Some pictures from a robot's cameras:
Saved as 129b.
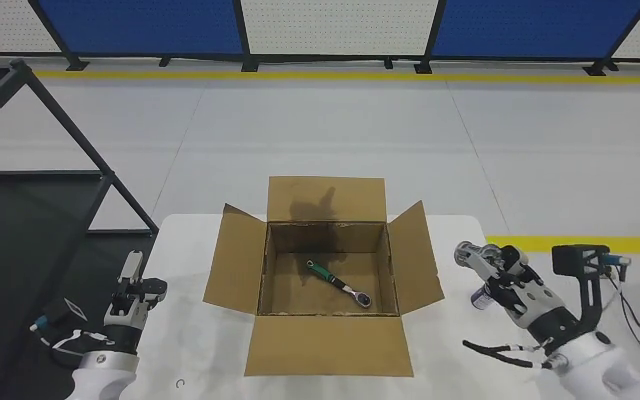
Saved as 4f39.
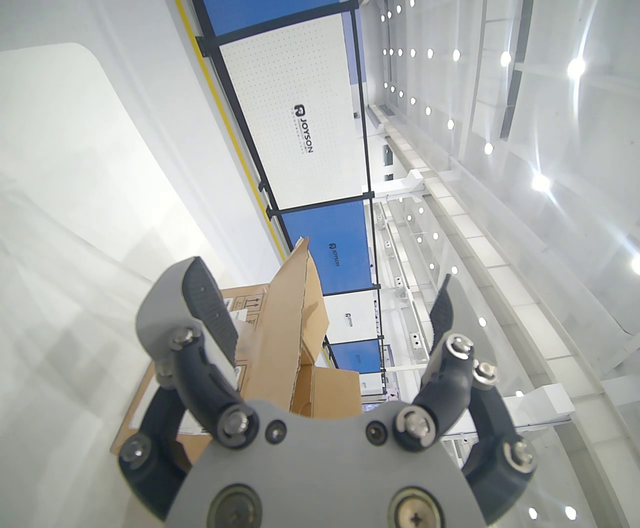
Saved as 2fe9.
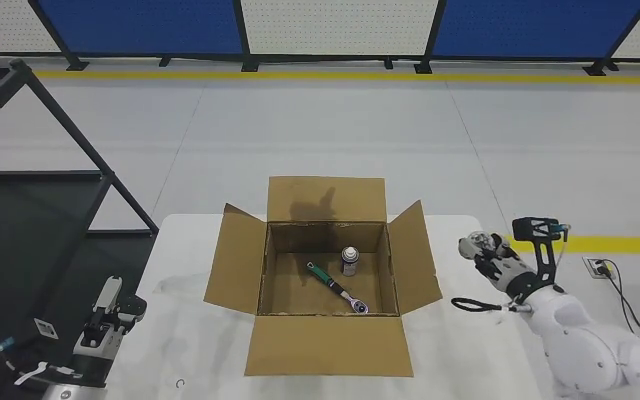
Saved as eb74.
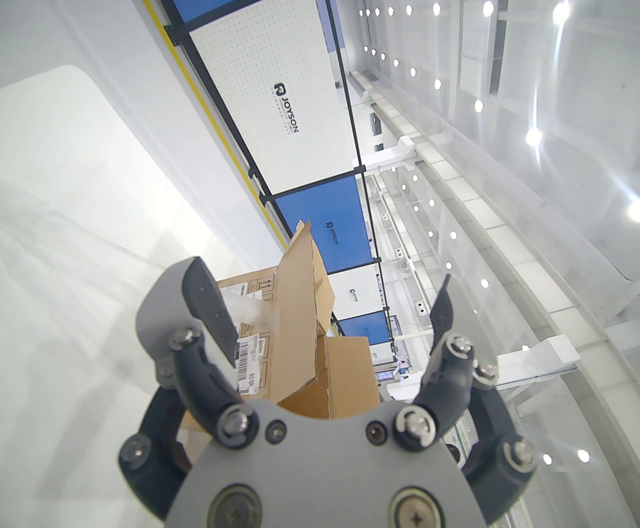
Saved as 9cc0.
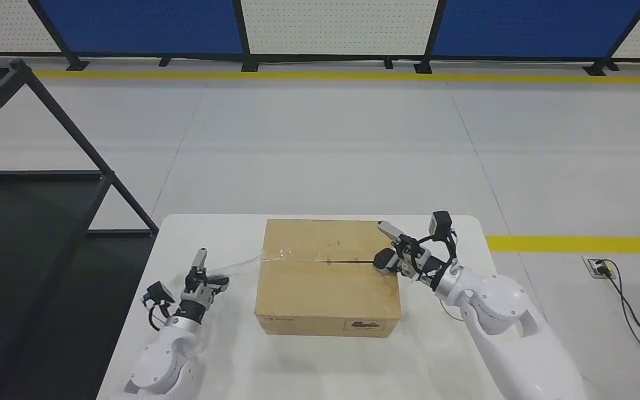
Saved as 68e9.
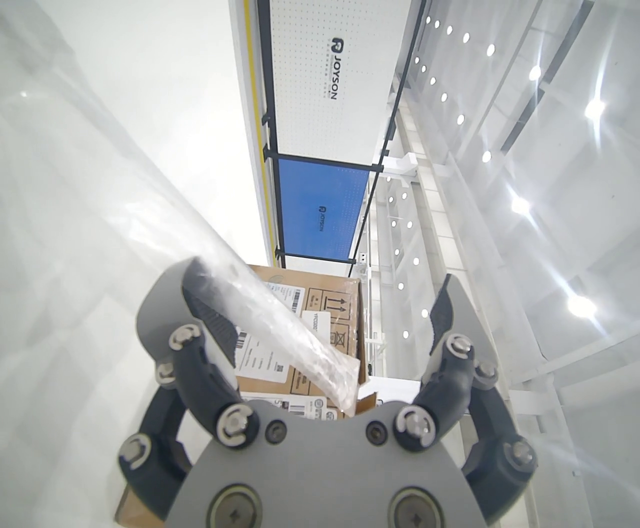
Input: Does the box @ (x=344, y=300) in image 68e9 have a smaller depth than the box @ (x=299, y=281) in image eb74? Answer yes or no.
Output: Yes
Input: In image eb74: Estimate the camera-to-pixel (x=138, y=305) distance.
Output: 1.1 ft
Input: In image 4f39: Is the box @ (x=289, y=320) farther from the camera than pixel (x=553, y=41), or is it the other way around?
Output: Pixel (x=553, y=41)
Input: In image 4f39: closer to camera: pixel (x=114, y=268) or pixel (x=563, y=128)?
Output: Pixel (x=114, y=268)
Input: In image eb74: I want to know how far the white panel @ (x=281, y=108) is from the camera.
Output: 6.7 ft
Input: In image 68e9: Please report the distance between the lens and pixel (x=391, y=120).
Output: 6.7 ft
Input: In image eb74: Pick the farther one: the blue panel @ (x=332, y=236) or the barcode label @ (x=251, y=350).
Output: The blue panel
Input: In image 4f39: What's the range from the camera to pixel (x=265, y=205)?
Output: 8.9 ft
